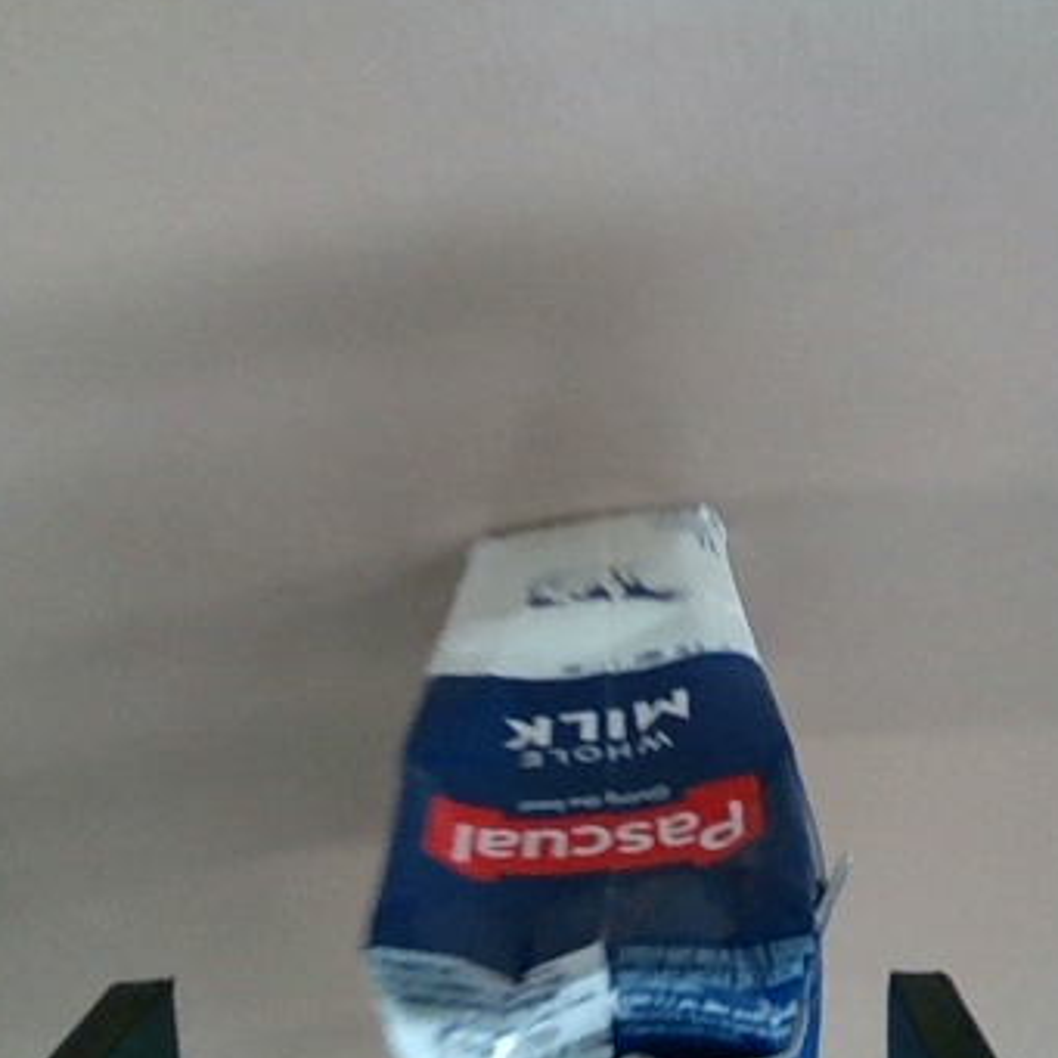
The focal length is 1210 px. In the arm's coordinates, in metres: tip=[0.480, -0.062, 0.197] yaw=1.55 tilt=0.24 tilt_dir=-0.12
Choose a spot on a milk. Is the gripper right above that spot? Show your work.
Milk: pixel (600, 867)
Spot straight below the gripper: (533, 994)
Error right in the picture ≈ 0.009 m
Error up in the picture ≈ 0.011 m
Picture right, in the arm's axes = (cos(yaw), sin(yaw)) = (cos(1.55), sin(1.55)) = (0.021, 1.000)
Picture up, in the arm's axes = (-sin(yaw), cos(yaw)) = (-1.000, 0.021)
Move = error right × picture right + error up × picture up = 0.009 × (0.021, 1.000) + 0.011 × (-1.000, 0.021) = (-0.011, 0.009) m
New position = tip + move = (0.480, -0.062) + (-0.011, 0.009) = (0.469, -0.053) m
Length of the move = √((-0.011)² + 0.009²) = 0.014 m
Lined up (within 0.02 m)? 0.014 < 0.02, so yes
